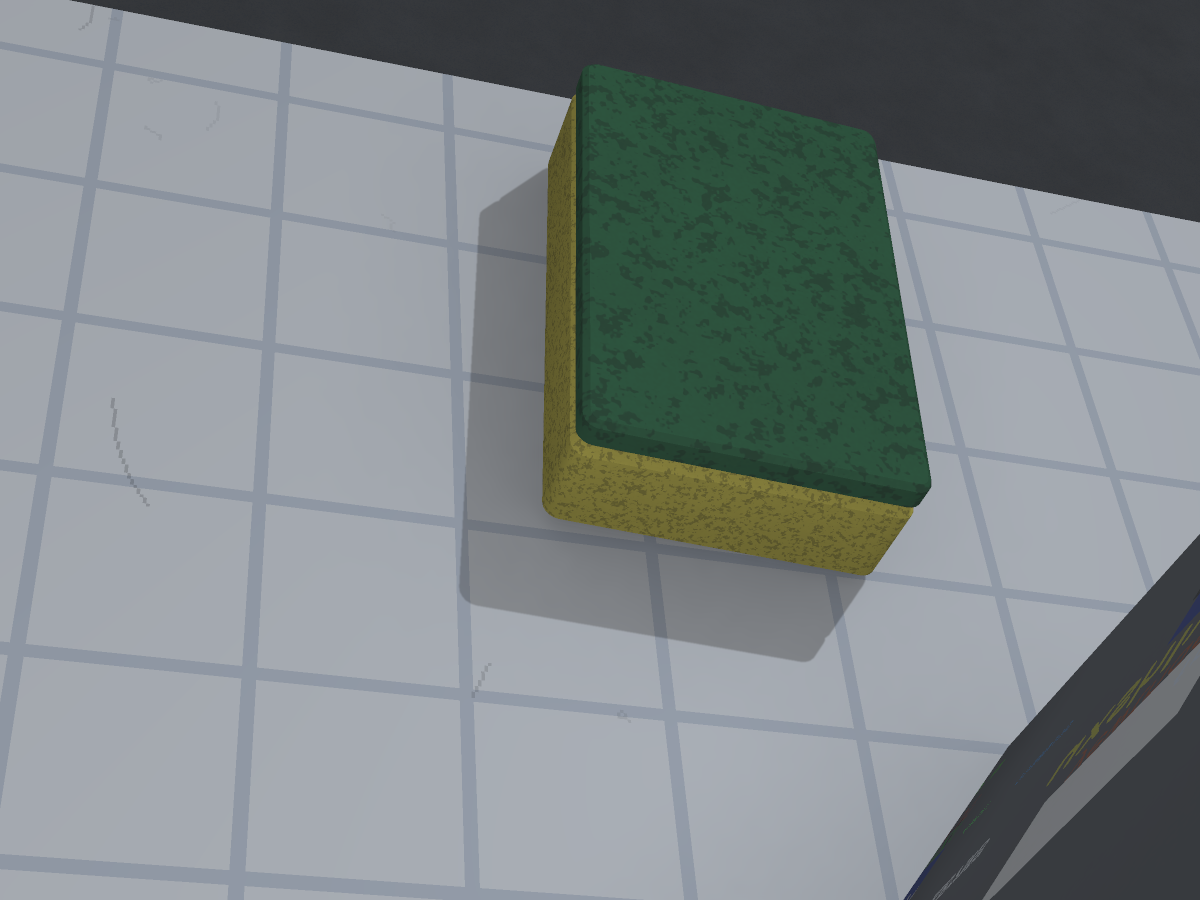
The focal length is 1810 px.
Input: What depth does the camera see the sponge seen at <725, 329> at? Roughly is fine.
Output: About 302 millimeters.
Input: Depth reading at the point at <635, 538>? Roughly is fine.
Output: About 302 millimeters.
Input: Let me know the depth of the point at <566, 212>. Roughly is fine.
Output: About 326 millimeters.
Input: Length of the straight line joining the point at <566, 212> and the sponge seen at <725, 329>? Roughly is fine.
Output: About 43 millimeters.
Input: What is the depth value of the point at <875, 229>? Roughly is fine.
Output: About 332 millimeters.
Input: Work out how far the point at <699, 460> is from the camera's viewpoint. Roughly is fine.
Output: About 286 millimeters.
